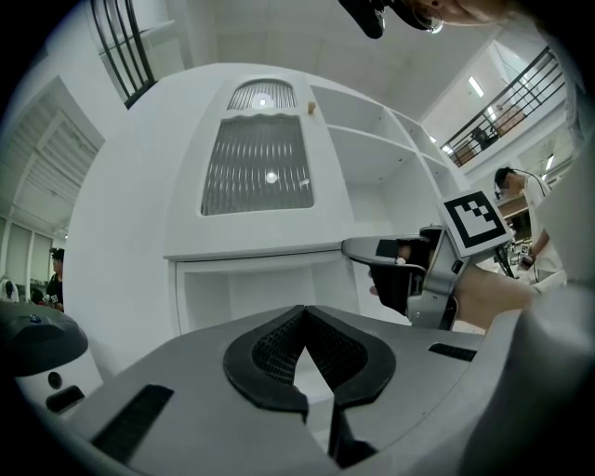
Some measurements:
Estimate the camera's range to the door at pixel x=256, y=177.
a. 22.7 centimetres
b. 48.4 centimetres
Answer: a.
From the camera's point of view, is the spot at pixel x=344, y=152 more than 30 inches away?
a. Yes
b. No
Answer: b.
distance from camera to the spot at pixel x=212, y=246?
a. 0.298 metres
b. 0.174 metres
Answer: b.
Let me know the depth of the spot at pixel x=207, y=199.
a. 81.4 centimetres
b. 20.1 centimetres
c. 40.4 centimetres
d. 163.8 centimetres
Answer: b.
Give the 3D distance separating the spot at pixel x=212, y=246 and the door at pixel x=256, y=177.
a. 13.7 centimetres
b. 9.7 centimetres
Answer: a.
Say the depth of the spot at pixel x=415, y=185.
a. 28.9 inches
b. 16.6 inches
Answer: b.
